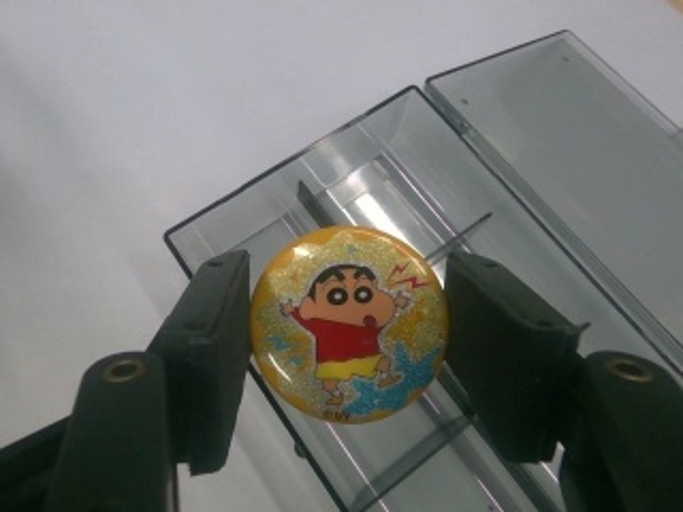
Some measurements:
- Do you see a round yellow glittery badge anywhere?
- Yes.
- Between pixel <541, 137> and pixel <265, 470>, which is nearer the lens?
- Pixel <265, 470>.
